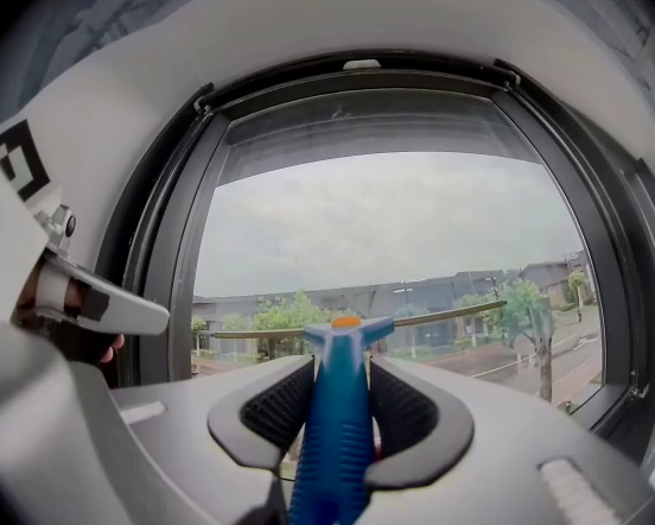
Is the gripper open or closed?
It is closed around a blue handle.
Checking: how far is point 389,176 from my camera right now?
Approximately 33.5 cm
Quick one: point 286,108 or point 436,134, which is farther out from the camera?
Point 286,108
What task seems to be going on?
The gripper seems to be cleaning a window with a squeegee.
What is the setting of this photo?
Indoors, facing a window
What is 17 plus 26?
43
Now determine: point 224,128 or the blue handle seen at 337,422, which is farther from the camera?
Point 224,128
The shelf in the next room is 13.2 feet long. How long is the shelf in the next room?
13.2 feet
